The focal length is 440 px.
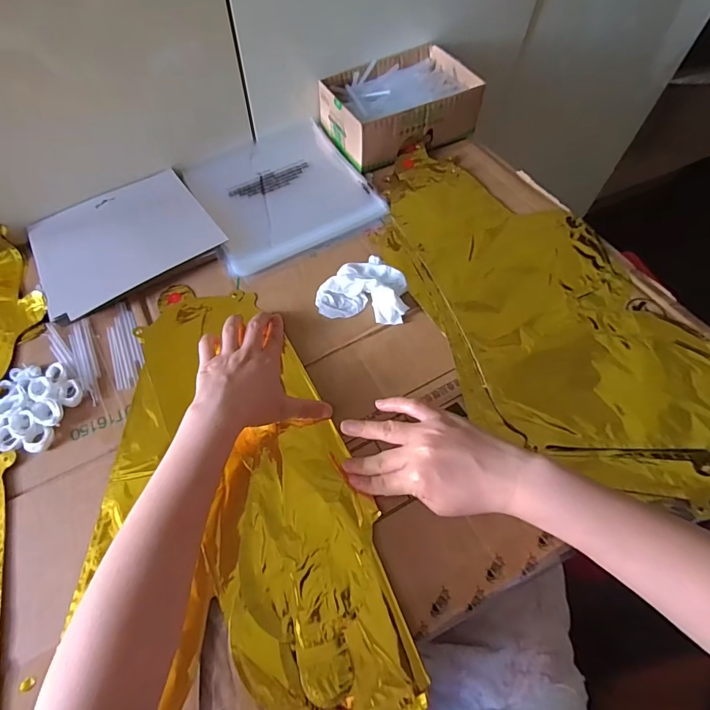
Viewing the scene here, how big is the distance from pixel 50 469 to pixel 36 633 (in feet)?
0.425

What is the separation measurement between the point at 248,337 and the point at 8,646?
309 millimetres

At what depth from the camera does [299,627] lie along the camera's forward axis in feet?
1.123

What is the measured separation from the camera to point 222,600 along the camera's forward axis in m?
0.347

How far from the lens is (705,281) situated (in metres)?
1.798

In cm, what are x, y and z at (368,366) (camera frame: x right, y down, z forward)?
(1.0, 1.1, 45.1)

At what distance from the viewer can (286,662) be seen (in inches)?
13.00

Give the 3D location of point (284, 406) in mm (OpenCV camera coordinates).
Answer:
(-67, 47, 403)

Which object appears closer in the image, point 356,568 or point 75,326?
point 356,568

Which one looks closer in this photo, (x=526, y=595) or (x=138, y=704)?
(x=138, y=704)

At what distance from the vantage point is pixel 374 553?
1.210ft

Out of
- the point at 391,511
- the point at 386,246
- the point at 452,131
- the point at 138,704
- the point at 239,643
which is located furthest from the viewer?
the point at 452,131

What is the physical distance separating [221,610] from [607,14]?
2.078 metres

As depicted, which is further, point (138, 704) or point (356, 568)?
point (356, 568)

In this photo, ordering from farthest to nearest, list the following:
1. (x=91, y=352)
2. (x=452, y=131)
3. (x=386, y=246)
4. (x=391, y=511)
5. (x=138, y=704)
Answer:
1. (x=452, y=131)
2. (x=386, y=246)
3. (x=91, y=352)
4. (x=391, y=511)
5. (x=138, y=704)

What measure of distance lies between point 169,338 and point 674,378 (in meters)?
0.503

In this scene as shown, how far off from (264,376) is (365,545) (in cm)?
16.8

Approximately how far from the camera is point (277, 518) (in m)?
0.377

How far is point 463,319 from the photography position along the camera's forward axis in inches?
18.72

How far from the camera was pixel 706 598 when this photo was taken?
29.8cm

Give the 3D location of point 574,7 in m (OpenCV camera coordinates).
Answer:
(0.767, -1.238, 1.595)

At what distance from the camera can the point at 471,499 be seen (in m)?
0.342

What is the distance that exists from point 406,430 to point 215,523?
18.1cm
